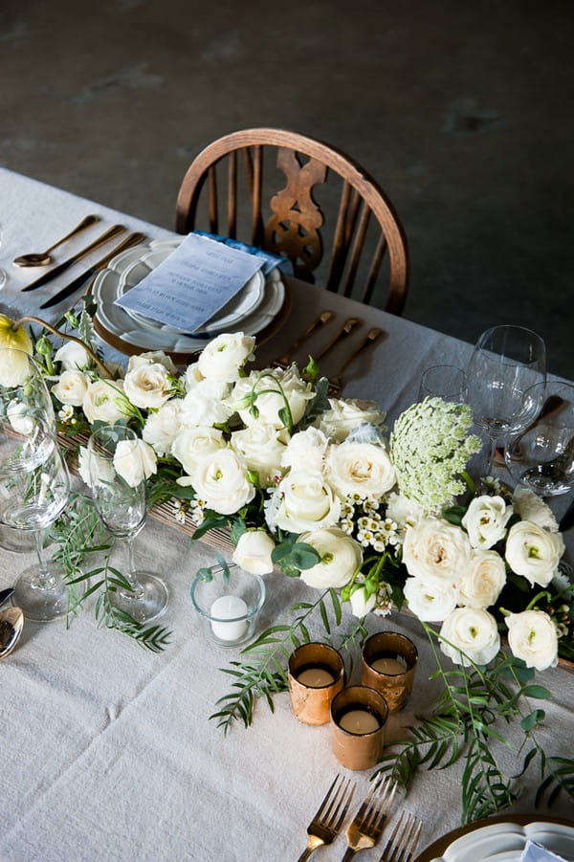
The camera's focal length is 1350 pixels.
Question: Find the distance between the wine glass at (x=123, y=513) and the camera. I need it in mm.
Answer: 1432

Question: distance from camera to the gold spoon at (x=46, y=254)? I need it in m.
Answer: 2.014

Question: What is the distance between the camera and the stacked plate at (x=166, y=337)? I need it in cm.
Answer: 182.6

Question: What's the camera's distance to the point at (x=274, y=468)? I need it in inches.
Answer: 55.3

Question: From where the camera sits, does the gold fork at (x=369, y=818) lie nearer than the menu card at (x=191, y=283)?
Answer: Yes

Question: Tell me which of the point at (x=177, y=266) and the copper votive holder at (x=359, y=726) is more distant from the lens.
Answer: point at (x=177, y=266)

